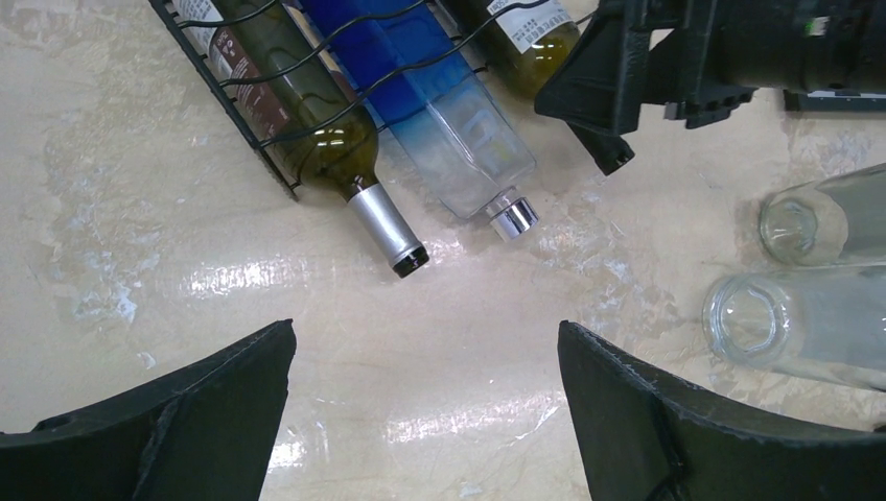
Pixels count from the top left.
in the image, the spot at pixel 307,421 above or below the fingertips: below
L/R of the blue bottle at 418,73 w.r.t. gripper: left
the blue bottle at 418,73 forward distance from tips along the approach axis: 0.233 metres
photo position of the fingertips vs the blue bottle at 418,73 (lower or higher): lower
